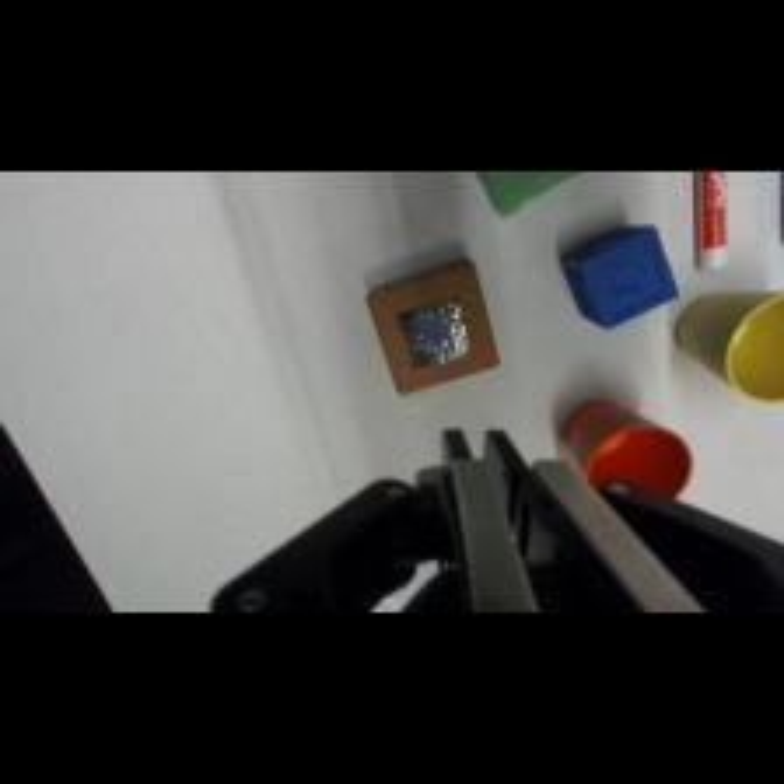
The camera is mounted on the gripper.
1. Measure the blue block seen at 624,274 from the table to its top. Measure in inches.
I'd say 1.9 inches.
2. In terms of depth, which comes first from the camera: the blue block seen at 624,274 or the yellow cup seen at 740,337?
The blue block.
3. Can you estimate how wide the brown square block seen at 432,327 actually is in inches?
I'd put it at 3.5 inches.
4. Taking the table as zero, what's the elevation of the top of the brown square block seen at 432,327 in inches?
It reaches 1.5 inches.
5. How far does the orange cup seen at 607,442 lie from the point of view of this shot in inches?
Its depth is about 12.9 inches.
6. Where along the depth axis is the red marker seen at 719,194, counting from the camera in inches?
Roughly 12.9 inches.
